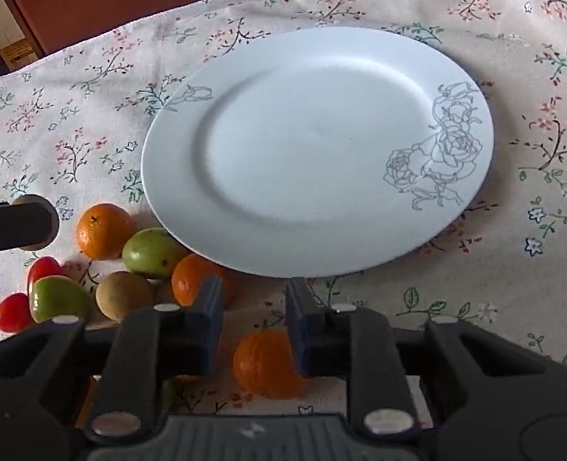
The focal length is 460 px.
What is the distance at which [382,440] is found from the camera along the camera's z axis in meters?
0.059

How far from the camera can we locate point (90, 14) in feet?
1.244

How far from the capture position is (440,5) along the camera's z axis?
12.87 inches

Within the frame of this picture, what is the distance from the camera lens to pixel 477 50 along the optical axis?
0.283 meters

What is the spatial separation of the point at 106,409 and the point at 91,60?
0.404 meters

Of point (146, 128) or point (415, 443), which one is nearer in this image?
point (415, 443)

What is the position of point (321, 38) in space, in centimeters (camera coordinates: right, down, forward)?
(2.9, -13.8, 31.3)

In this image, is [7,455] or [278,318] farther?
[278,318]

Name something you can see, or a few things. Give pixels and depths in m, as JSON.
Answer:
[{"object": "plate", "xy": [258, 84], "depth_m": 0.306}, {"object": "orange", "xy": [266, 364], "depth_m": 0.181}]

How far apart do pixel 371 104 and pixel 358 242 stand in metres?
0.105

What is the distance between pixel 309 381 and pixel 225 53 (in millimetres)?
262

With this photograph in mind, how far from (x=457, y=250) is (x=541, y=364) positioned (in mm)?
143

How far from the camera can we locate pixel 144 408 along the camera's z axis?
63mm

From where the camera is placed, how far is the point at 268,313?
0.216 m

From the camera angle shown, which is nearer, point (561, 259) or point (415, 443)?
point (415, 443)

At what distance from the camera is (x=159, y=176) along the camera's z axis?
25.6 cm

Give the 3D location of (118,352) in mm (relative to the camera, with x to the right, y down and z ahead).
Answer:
(-30, 23, 79)

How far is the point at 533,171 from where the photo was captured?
225 mm
